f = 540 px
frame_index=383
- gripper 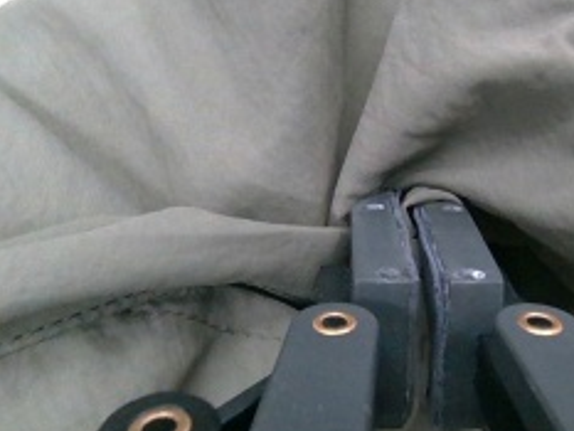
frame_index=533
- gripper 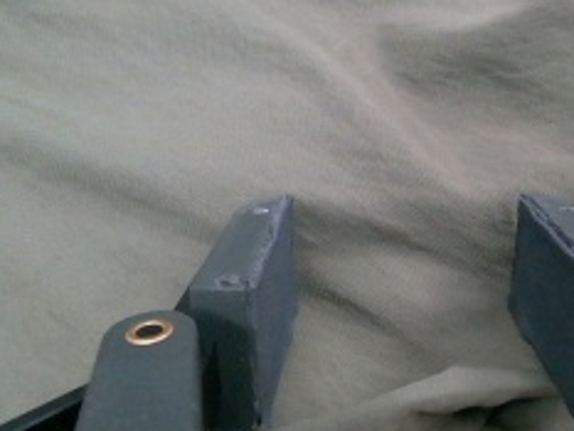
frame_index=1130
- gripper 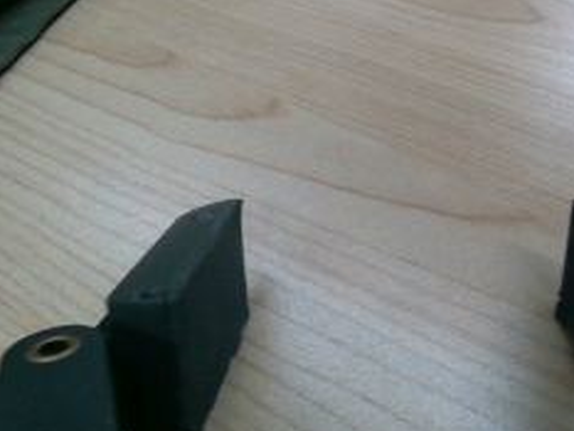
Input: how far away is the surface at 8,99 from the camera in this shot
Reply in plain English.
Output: Measured from the camera, the surface at 8,99 is 0.145 metres away.
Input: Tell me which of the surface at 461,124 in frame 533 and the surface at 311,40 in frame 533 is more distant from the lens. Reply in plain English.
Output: Of the surface at 461,124 in frame 533 and the surface at 311,40 in frame 533, the camera is farther from the surface at 311,40 in frame 533.
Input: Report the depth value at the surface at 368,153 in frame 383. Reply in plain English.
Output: The surface at 368,153 in frame 383 has a depth from the camera of 0.119 metres.
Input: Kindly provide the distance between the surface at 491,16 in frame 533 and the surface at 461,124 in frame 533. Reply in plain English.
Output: The distance separating the surface at 491,16 in frame 533 and the surface at 461,124 in frame 533 is roughly 0.038 metres.
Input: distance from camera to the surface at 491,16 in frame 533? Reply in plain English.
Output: In camera coordinates, the surface at 491,16 in frame 533 has a depth of 0.153 metres.
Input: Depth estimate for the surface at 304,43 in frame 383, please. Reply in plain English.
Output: The depth of the surface at 304,43 in frame 383 is 0.142 metres.
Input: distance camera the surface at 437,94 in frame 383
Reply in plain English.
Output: The depth of the surface at 437,94 in frame 383 is 0.108 metres.
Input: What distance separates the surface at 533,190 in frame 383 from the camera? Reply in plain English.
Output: In camera coordinates, the surface at 533,190 in frame 383 has a depth of 0.114 metres.
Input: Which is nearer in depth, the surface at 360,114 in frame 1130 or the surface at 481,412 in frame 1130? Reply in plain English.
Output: Between the surface at 360,114 in frame 1130 and the surface at 481,412 in frame 1130, the one that comes first in depth is the surface at 481,412 in frame 1130.
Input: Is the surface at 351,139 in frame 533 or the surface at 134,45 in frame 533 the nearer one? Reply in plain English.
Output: Between the surface at 351,139 in frame 533 and the surface at 134,45 in frame 533, the lens is nearest to the surface at 351,139 in frame 533.
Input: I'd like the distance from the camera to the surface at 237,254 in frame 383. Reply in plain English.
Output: In camera coordinates, the surface at 237,254 in frame 383 has a depth of 0.113 metres.
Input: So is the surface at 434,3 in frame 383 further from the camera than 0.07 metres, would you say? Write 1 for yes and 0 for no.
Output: 1
